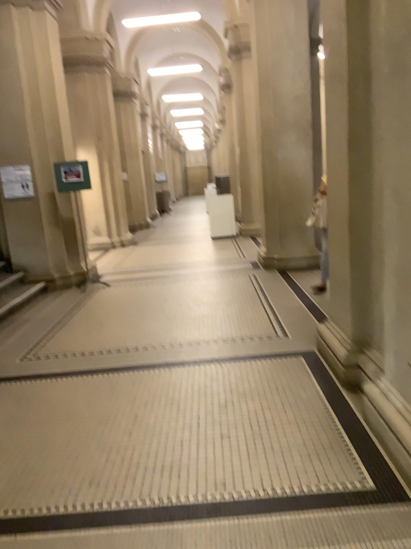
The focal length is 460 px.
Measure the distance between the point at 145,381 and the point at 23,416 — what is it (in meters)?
0.86

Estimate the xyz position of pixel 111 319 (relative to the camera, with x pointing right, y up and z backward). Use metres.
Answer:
(-1.03, -0.51, -4.98)

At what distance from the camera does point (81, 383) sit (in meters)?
3.47

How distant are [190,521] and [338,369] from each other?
1.67 meters

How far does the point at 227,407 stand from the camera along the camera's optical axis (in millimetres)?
2930

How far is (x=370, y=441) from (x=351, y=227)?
1.30 m

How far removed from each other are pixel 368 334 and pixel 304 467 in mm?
949

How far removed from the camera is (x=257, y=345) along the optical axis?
13.0 ft

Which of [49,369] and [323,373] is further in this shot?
[49,369]

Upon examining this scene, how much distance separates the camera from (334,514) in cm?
195

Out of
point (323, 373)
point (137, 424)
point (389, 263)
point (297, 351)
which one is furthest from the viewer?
point (297, 351)

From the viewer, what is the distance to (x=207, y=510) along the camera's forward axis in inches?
79.6

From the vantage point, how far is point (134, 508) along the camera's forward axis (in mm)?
2078

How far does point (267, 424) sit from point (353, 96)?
204 cm

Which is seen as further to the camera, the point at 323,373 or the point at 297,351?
the point at 297,351

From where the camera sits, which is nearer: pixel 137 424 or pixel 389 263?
pixel 389 263

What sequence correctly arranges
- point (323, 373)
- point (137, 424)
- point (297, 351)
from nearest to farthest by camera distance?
point (137, 424) < point (323, 373) < point (297, 351)

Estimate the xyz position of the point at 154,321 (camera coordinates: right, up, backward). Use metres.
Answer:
(-0.55, -0.51, -4.82)

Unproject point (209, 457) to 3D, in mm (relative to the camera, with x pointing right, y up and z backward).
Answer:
(18, -967, -2410)

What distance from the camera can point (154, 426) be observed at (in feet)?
9.07

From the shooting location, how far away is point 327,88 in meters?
3.12

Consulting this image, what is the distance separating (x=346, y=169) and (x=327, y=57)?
760mm

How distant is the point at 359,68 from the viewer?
2697 mm
